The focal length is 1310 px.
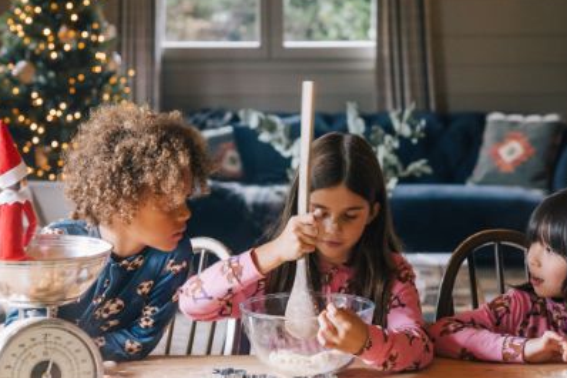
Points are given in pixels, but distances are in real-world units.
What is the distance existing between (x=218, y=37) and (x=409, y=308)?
5.12m

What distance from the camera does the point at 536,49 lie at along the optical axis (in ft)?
23.0

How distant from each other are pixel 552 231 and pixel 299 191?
0.51m

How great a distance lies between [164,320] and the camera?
7.07ft

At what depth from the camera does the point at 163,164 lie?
6.52ft

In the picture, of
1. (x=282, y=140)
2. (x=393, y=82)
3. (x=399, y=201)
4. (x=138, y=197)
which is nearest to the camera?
(x=138, y=197)

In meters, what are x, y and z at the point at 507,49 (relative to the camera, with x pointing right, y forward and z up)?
(1.20, 7.01, 0.75)

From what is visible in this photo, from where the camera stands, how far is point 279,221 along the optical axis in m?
2.22

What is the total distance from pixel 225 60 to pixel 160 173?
5.09 m

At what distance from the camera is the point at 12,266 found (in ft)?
4.98

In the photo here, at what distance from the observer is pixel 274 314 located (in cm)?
196

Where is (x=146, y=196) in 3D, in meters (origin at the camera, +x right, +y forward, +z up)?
(-0.21, 2.01, -0.01)

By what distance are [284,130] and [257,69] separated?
251cm

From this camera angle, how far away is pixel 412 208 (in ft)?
19.3

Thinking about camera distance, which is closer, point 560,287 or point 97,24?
point 560,287

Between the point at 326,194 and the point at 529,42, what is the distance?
5.09m

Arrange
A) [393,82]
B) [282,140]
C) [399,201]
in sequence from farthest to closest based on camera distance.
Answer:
[393,82] → [399,201] → [282,140]

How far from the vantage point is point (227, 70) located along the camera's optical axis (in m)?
7.04

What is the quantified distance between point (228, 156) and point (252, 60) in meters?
0.92

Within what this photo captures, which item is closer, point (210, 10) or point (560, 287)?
point (560, 287)

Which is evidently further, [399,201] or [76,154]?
[399,201]

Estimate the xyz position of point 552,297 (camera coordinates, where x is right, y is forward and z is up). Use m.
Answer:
(0.44, 2.13, -0.18)

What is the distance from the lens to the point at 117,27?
687 cm
